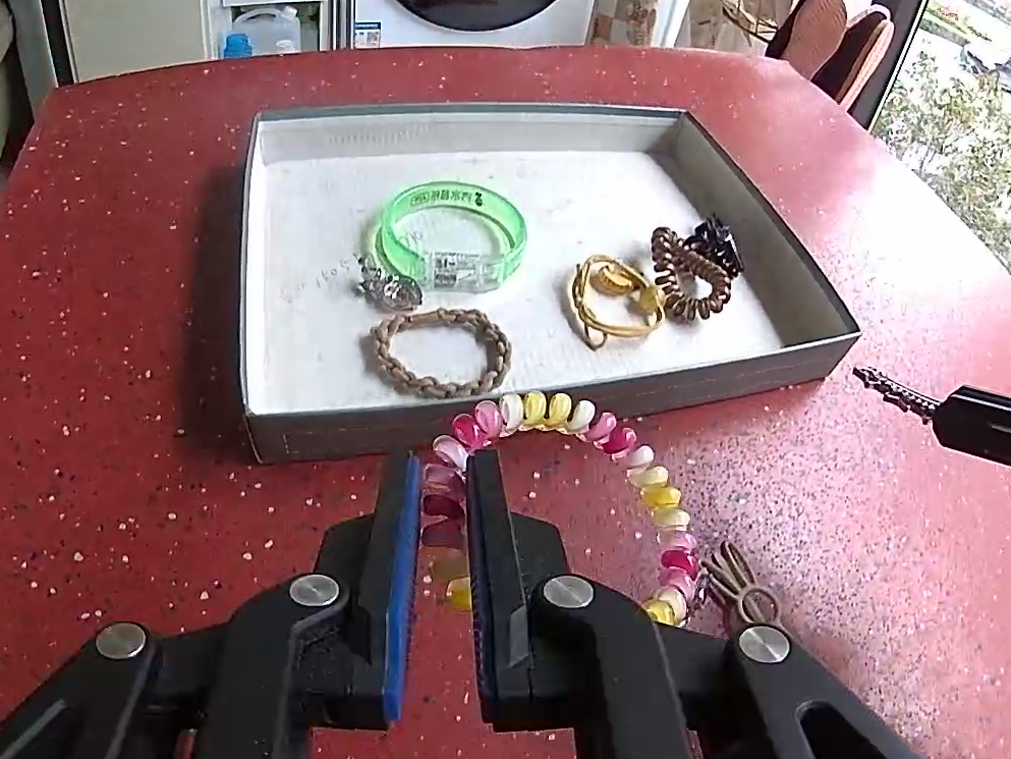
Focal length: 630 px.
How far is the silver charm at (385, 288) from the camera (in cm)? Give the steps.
True span ≈ 3.2 cm
Endpoints: (361, 275), (418, 306)
Span in pixels = √((418 − 361)² + (306 − 275)²) = 65 px
Distance from the camera = focal length × true span ÷ span in pixels = 630 × 3.2 ÷ 65 = 31.0 cm
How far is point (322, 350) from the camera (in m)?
0.275
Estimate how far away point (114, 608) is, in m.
0.189
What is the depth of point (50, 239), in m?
0.315
